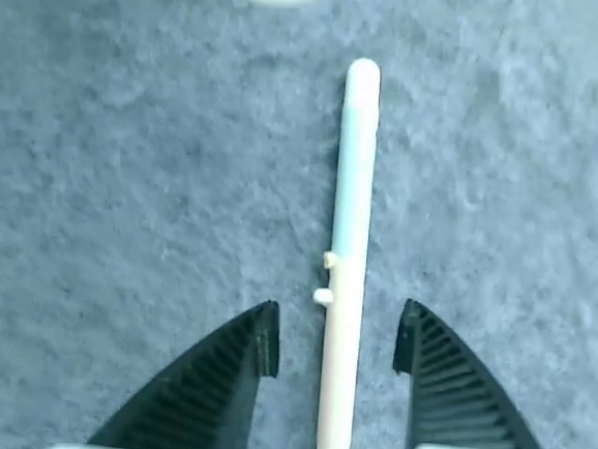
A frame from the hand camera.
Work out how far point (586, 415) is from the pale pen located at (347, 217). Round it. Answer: That's roughly 0.11 m.
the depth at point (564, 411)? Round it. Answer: Close to 0.17 m.
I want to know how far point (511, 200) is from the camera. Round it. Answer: 0.16 m, roughly.
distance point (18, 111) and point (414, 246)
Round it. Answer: It's about 0.14 m.
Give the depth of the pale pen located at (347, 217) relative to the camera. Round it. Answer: Somewhere near 0.16 m.
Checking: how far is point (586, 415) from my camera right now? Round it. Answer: Around 0.17 m.
